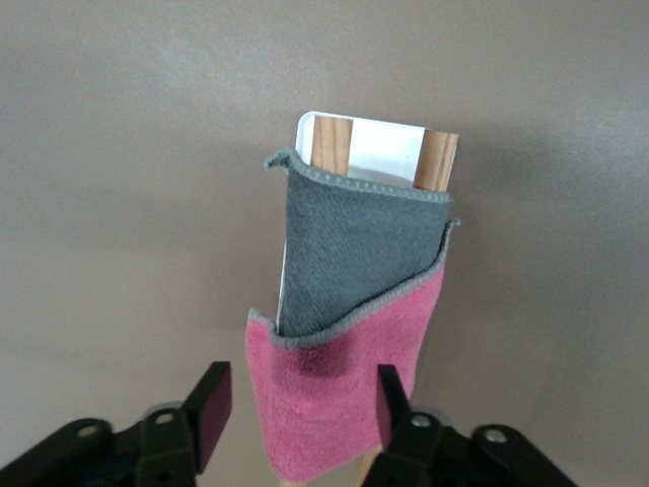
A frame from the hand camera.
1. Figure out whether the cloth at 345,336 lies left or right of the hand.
right
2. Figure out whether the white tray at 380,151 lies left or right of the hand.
right
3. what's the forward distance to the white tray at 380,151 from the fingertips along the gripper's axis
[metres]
0.100 m
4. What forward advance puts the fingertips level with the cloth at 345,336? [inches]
0.3 in
